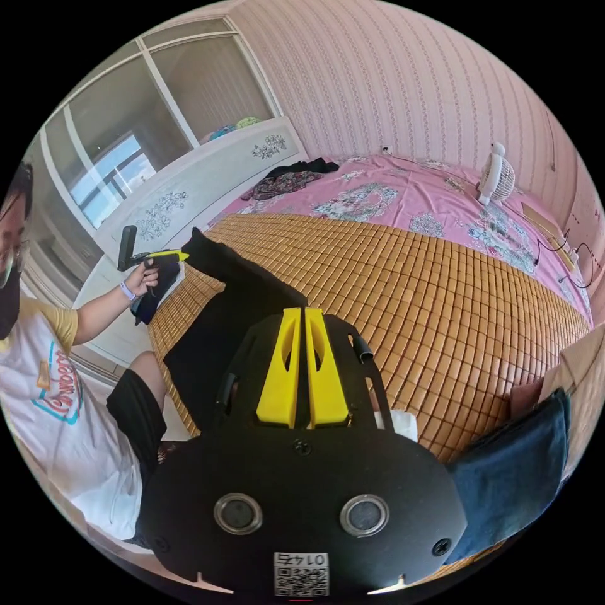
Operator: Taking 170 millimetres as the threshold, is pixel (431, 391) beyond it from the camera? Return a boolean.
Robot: true
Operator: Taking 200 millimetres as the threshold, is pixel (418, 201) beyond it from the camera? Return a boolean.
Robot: true
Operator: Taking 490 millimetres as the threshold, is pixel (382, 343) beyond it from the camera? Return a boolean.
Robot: false
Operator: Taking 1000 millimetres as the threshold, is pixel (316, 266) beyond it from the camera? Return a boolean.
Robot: false
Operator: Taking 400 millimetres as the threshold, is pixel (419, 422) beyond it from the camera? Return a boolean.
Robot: false
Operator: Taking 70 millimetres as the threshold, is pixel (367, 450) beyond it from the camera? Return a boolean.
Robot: false
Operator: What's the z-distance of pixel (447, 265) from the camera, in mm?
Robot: 323 millimetres
